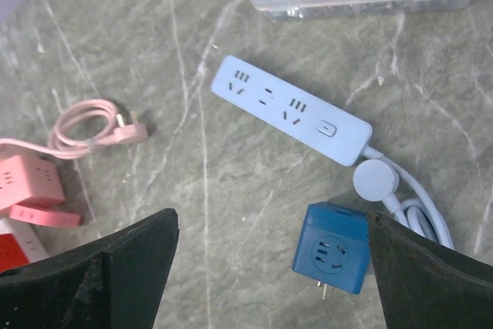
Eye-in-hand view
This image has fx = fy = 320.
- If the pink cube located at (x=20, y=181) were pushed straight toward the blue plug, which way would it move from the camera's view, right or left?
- right
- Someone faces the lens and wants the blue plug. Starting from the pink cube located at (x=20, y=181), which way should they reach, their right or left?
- left
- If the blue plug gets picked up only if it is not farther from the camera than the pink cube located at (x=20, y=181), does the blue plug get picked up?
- yes
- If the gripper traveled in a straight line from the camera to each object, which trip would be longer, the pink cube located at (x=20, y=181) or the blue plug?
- the pink cube
